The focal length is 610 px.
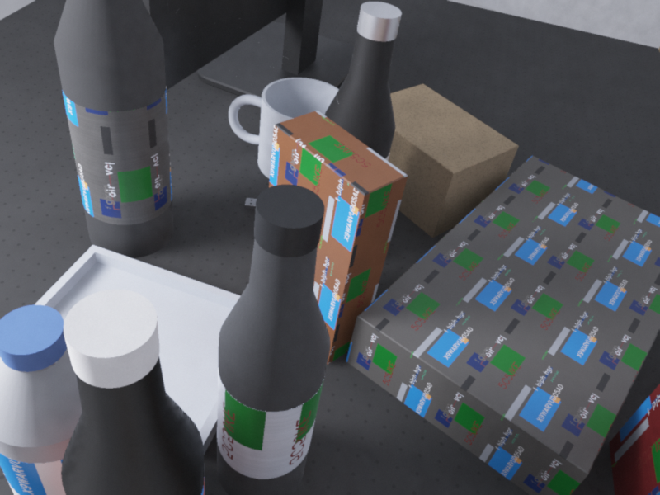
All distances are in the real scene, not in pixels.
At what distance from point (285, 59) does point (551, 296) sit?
19.36 inches

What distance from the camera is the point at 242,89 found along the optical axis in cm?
77.0

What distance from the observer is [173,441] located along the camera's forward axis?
0.247 meters

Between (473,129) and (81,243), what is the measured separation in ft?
1.316

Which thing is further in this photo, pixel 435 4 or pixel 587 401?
pixel 435 4

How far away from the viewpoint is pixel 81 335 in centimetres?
20.0

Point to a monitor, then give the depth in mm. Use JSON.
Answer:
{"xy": [256, 55], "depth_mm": 843}

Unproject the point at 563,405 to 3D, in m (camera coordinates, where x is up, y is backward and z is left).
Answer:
(-0.109, -0.419, -0.161)

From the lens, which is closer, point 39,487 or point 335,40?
point 39,487

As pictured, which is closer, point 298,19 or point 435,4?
point 298,19

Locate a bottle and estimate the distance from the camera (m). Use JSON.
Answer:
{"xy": [273, 351], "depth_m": 0.296}

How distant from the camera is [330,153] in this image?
39.8cm

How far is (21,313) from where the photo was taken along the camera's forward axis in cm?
29.0

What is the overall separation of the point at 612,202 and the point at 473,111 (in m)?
0.275

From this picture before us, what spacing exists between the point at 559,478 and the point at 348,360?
174mm

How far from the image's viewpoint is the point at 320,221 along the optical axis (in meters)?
0.261

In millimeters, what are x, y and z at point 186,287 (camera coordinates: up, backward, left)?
(-34, -515, 122)

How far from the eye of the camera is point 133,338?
0.202m

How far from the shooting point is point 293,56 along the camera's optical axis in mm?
803

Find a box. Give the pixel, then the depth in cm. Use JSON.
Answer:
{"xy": [348, 217], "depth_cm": 39.2}
